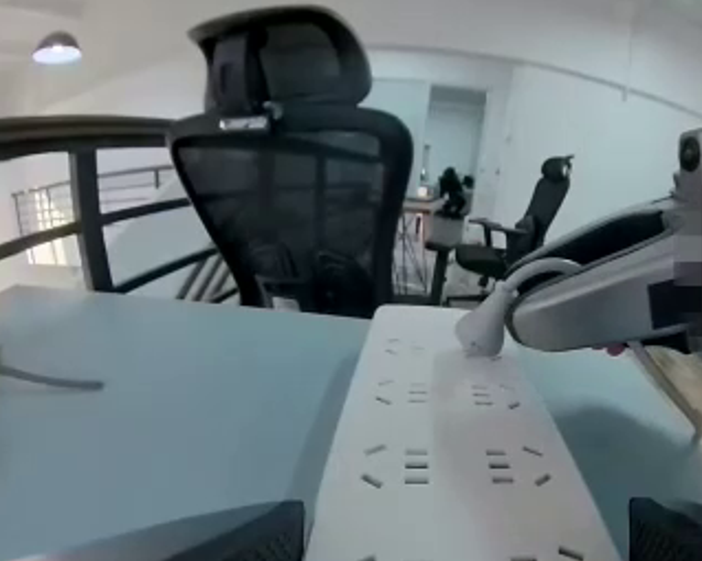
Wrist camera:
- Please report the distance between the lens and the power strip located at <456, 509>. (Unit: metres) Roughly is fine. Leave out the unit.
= 0.08
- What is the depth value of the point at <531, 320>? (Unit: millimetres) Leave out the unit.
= 124
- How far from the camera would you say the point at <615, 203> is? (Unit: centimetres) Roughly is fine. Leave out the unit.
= 272
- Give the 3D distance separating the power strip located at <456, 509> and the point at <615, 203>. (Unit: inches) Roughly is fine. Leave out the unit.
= 151
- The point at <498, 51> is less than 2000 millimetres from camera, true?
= nope
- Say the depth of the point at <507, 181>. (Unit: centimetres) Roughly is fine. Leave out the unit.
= 328
